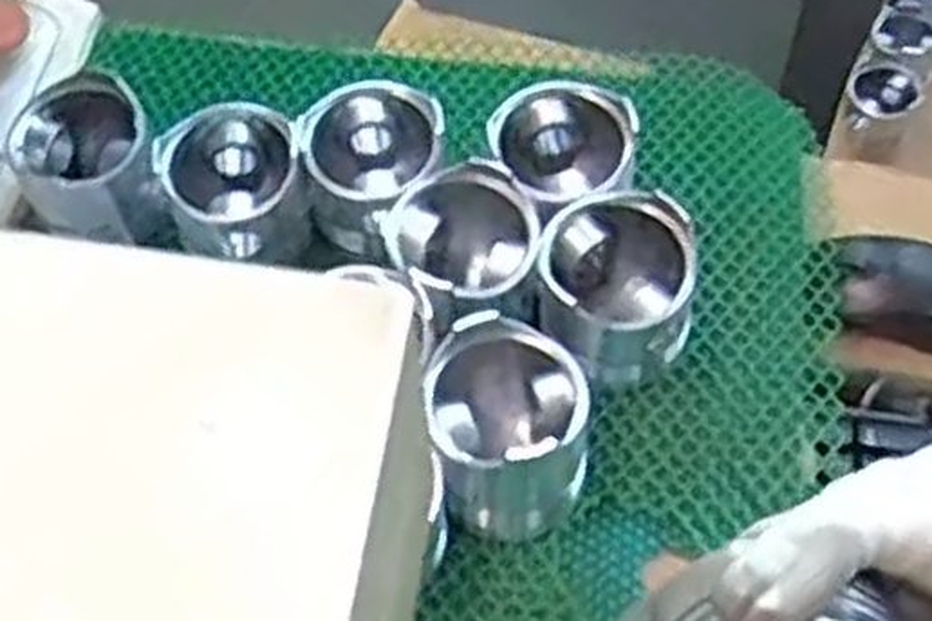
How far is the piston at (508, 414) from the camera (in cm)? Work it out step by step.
Edges: (507, 317), (507, 542)
Real size: about 10.6 cm
Size in pixels = 542 - 317 = 225 px
Focal length: about 1270 px
Distance from the camera = focal length * real size / size in pixels = 1270 * 10.6 / 225 = 59.8 cm
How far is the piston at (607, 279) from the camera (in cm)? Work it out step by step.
Edges: (616, 191), (616, 392)
Real size: about 10.1 cm
Size in pixels = 392 - 191 = 201 px
Distance from the camera = focal length * real size / size in pixels = 1270 * 10.1 / 201 = 63.8 cm
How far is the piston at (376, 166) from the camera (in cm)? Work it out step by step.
Edges: (370, 80), (370, 261)
Real size: about 9.8 cm
Size in pixels = 261 - 80 = 181 px
Distance from the camera = focal length * real size / size in pixels = 1270 * 9.8 / 181 = 68.8 cm
